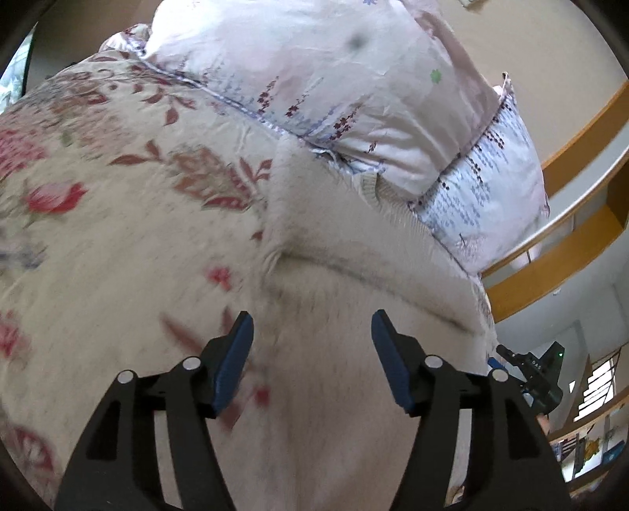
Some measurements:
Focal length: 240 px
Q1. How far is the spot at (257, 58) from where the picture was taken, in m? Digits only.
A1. 0.196

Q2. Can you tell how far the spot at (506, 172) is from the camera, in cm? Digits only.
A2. 38.7

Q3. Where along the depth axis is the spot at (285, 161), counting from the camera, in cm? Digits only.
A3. 24.5

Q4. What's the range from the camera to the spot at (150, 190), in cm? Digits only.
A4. 13.4

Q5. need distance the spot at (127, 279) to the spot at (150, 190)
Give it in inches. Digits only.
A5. 2.7

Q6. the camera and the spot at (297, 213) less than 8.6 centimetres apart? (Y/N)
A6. N

